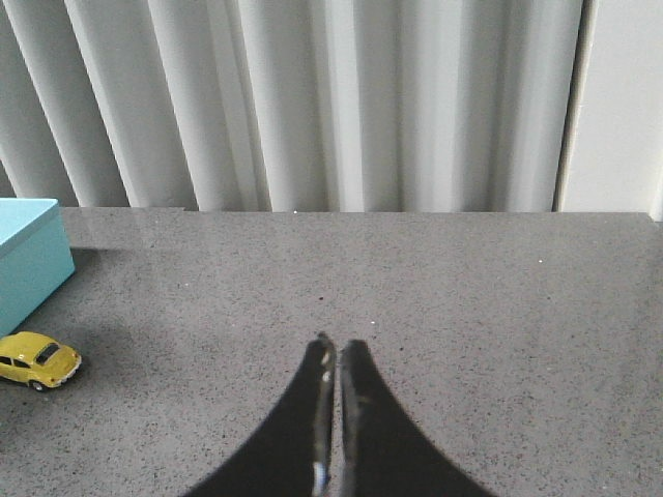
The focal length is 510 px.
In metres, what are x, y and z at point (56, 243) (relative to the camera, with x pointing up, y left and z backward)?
(-0.008, 0.352, -0.646)

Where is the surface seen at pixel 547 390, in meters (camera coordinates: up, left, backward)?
(-0.136, -0.188, -0.452)

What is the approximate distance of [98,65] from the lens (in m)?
0.710

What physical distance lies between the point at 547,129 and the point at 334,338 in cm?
38.7

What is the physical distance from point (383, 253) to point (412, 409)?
25.0cm

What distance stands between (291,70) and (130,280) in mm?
349

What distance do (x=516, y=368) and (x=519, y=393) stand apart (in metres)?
0.031

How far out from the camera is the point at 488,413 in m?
0.438

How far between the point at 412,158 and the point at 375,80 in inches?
4.98

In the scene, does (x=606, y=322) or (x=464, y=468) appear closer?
(x=464, y=468)

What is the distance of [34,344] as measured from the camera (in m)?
0.510

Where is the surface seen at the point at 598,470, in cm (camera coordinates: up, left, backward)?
(-17.6, -19.8, -38.6)

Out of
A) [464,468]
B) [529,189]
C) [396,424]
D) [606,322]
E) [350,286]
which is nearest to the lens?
[396,424]

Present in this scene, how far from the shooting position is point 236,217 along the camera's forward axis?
2.564 feet

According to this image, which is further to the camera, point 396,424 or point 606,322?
point 606,322

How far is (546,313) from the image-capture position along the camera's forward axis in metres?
0.537

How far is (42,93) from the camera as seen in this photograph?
2.392 ft

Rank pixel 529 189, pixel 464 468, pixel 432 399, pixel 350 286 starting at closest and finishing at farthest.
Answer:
pixel 464 468
pixel 432 399
pixel 350 286
pixel 529 189

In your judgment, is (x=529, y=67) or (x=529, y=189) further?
(x=529, y=189)

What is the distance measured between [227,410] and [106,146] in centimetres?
51.8

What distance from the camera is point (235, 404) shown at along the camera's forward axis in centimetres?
47.0

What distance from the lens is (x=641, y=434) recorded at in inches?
16.05

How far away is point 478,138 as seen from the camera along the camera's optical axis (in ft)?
2.272
